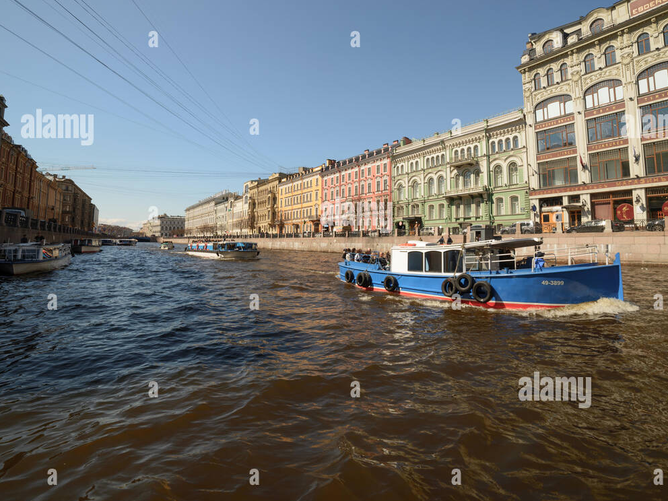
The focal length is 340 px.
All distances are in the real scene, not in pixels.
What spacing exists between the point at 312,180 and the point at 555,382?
226ft

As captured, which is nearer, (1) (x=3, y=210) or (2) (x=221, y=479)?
(2) (x=221, y=479)

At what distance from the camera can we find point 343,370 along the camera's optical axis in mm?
7017

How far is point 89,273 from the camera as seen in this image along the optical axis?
2827 centimetres

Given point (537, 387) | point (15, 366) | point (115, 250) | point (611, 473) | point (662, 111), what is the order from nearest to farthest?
point (611, 473)
point (537, 387)
point (15, 366)
point (662, 111)
point (115, 250)

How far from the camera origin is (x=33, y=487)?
12.3ft

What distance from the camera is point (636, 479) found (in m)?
3.44

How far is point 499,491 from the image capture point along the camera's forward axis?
340 cm

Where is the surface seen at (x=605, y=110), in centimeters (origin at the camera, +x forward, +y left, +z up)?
(3050, -2635, 1353)

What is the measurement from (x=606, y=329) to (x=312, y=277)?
1817 centimetres

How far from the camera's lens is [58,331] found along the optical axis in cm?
1031

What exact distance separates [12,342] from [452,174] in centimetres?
4489

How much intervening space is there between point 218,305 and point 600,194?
35738 mm

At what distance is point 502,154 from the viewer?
3910cm

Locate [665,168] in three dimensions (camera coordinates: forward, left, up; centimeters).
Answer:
(2705, -2881, 711)

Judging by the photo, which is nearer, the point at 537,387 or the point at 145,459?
the point at 145,459

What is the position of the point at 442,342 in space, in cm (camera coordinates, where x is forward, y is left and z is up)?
(880, -294, -243)

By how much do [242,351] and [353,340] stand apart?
112 inches

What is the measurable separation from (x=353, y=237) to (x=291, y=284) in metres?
30.6

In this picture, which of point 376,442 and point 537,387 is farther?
point 537,387

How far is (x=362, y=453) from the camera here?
13.7 feet

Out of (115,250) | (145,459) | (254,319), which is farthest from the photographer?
(115,250)

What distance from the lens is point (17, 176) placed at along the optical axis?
62984 millimetres
